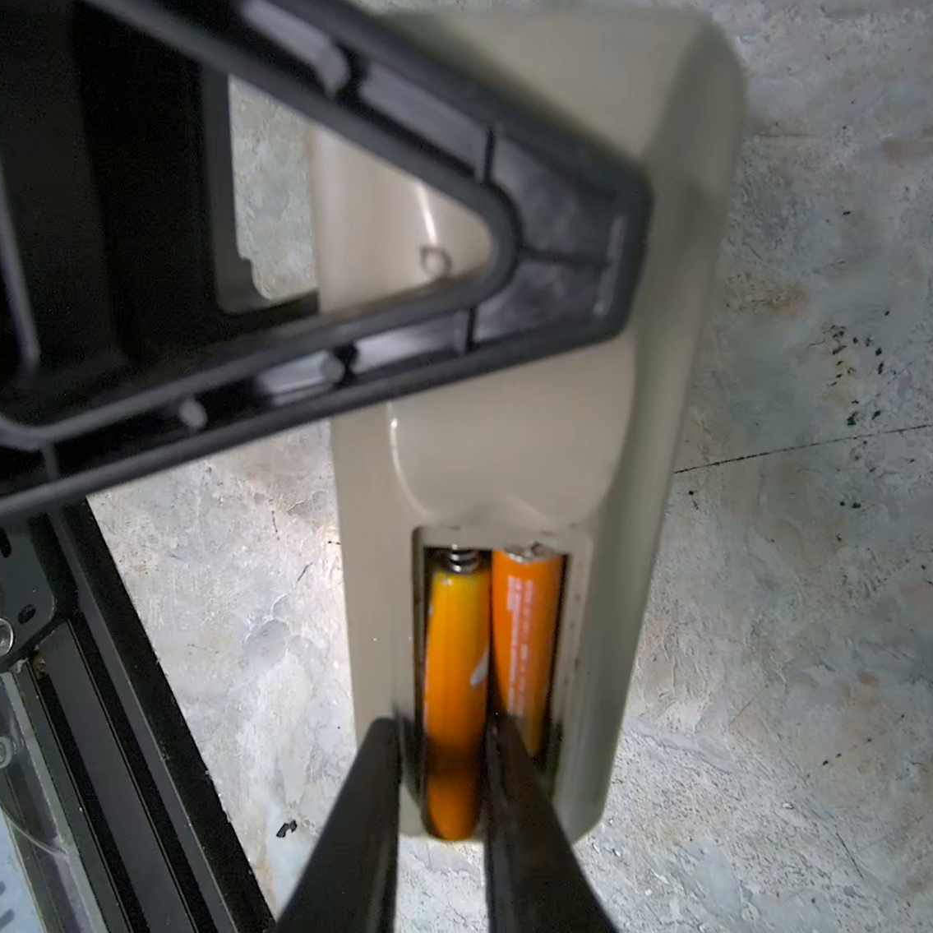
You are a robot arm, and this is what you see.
the remote at x=522, y=459 horizontal offset from tool tip (cm; use signs: + is left): -1.2
Fingers up or down in cam image for the remote at x=522, y=459: up
